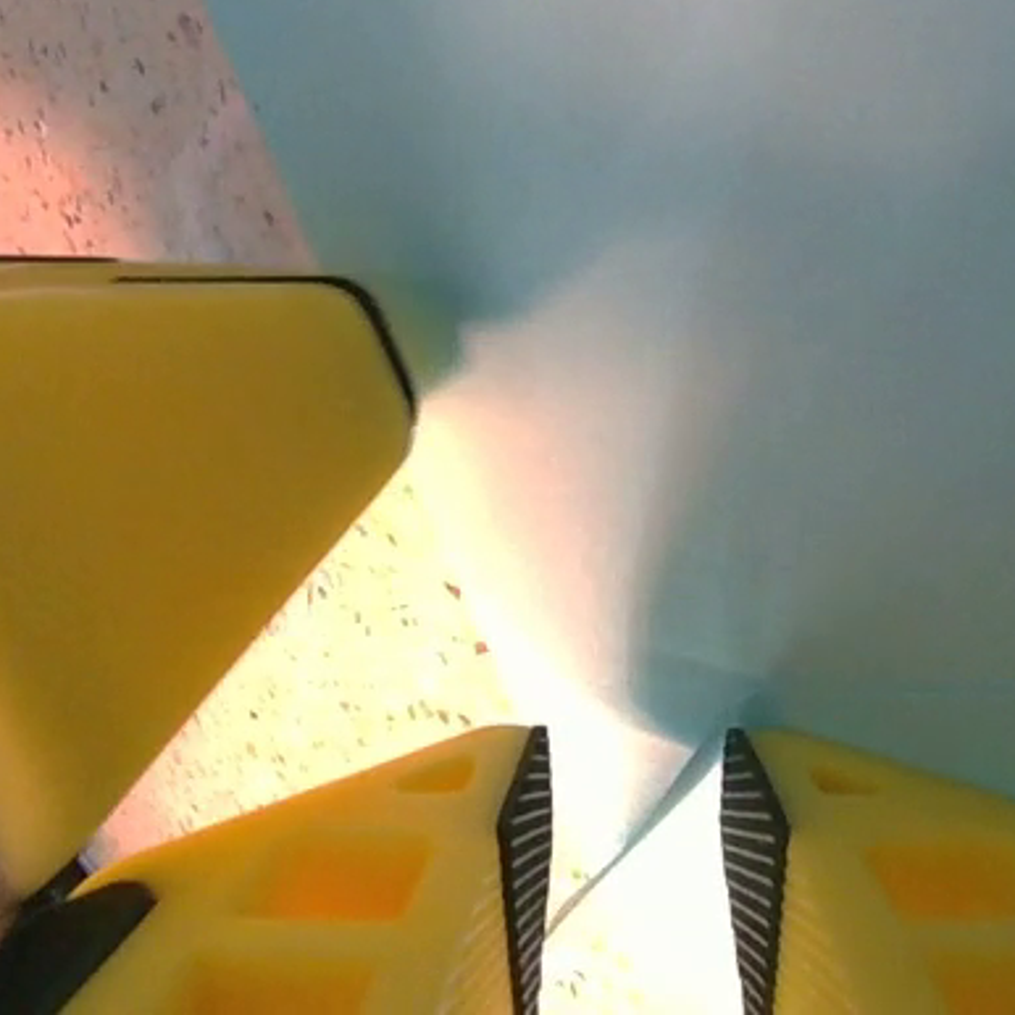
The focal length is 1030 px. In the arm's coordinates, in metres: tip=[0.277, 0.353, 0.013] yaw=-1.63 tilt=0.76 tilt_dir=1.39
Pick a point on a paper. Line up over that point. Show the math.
Paper: pixel (913, 148)
Going straight down, the gripper lands at: (692, 738)
Offset right in the image ≈ 0.019 m
Offset up in the image ≈ 0.057 m
Image right, in the arm's axes = (cos(yaw), sin(yaw)) = (cos(-1.63), sin(-1.63)) = (-0.059, -0.998)
Image up, in the arm's axes = (-sin(yaw), cos(yaw)) = (0.998, -0.059)
Move = offset right × image right + offset up × image up = 0.019 × (-0.059, -0.998) + 0.057 × (0.998, -0.059) = (0.056, -0.022) m
Target = tip + move = (0.277, 0.353) + (0.056, -0.022) = (0.333, 0.331) m
Distance to move = √(0.056² + (-0.022)²) = 0.060 m
Lined up already (within 0.02 m)? 0.060 ≥ 0.02, so no
